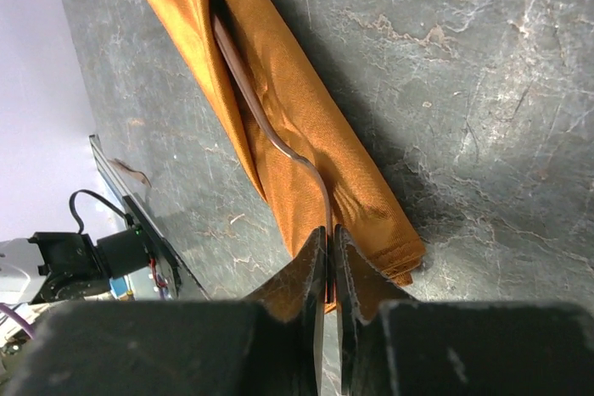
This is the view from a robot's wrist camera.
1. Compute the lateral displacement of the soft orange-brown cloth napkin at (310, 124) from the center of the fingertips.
0.009 m to the left.
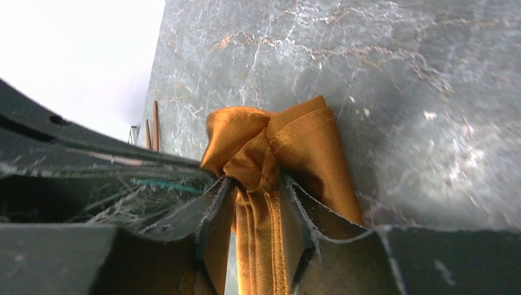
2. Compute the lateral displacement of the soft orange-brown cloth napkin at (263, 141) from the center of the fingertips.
0.004 m to the right.
